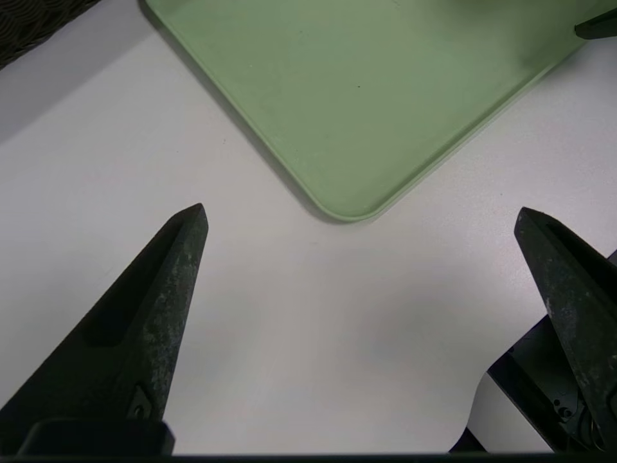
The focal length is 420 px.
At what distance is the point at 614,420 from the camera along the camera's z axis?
82 mm

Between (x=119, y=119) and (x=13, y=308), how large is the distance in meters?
0.160

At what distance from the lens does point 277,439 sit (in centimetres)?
29.6

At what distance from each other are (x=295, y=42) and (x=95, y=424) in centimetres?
32.3

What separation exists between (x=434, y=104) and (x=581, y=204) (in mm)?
141

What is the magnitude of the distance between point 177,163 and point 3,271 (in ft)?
0.486

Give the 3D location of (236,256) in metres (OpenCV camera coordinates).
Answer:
(-0.054, 0.019, 0.313)

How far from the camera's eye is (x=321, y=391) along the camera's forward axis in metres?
0.300

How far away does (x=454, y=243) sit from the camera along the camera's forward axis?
12.32 inches

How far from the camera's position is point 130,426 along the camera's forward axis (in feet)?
0.213

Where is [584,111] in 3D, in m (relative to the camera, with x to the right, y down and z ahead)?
(0.226, -0.098, 0.326)

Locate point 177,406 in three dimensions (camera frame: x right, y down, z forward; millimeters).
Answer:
(-94, 126, 299)

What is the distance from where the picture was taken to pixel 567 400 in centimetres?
39.8

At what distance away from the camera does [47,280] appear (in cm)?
31.1

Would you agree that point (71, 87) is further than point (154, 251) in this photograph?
Yes

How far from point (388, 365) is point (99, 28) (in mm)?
346

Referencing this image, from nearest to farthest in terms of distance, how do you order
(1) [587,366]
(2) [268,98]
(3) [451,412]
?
1. (1) [587,366]
2. (3) [451,412]
3. (2) [268,98]

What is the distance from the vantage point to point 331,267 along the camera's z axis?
31.1 cm

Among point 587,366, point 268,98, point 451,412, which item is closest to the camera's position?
point 587,366

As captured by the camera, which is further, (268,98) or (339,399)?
(268,98)

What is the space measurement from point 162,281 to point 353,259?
0.228 m

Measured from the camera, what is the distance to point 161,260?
10.1 cm
